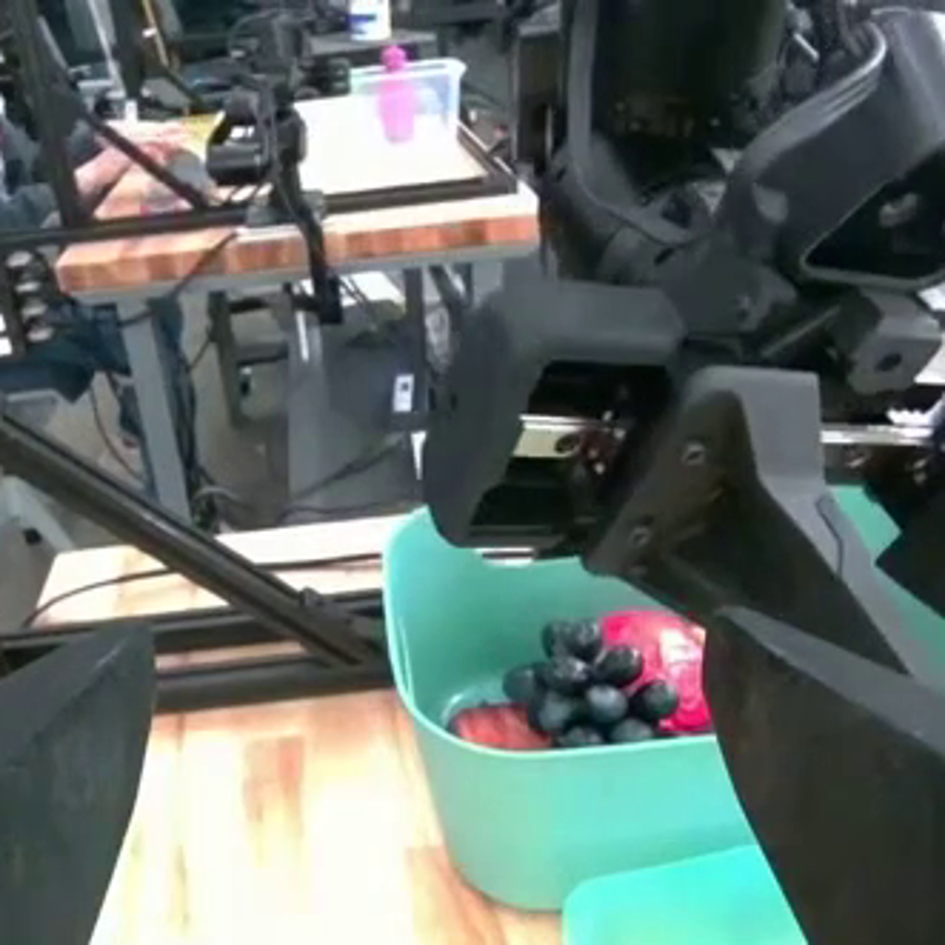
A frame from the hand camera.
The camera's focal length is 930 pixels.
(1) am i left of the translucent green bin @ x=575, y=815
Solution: Yes.
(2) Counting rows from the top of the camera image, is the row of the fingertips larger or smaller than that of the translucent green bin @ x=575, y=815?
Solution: Smaller.
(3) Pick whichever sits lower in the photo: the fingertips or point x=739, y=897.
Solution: Point x=739, y=897.
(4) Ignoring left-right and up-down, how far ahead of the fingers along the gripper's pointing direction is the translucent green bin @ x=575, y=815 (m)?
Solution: 0.192 metres.
